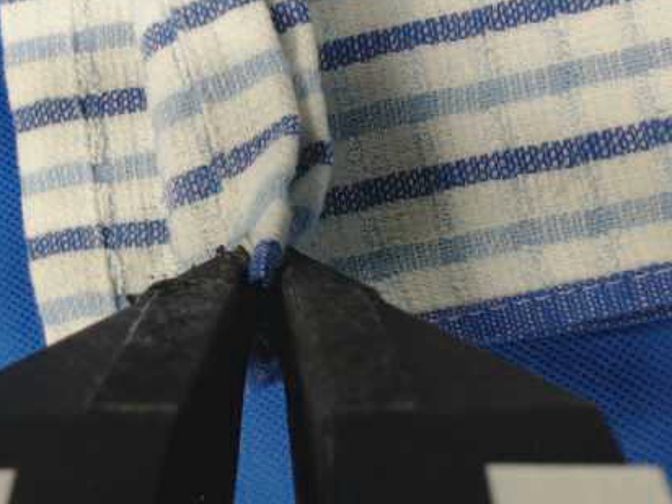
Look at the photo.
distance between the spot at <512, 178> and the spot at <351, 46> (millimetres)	40
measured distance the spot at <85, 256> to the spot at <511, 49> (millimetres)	89
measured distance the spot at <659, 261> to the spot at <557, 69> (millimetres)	40
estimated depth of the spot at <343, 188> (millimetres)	203
